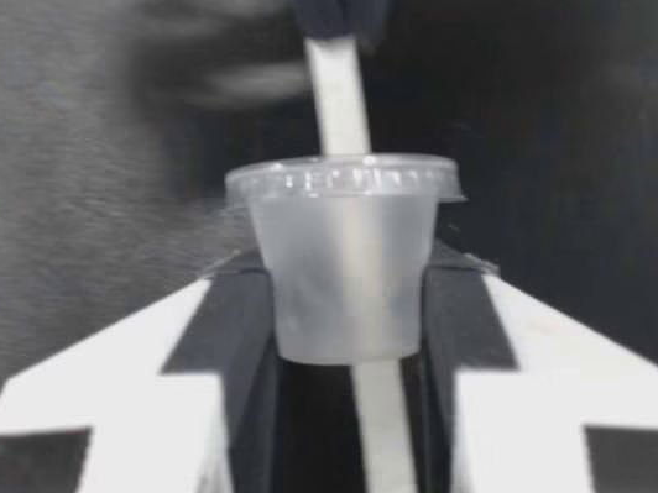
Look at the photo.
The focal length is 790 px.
direct distance pixel column 382, row 152–pixel column 350, row 148 (m)	0.008
camera-to-pixel column 402, row 110 distance (m)	0.168
depth to pixel column 529, row 328 (m)	0.080
pixel column 388, row 110 camera depth (m)	0.169
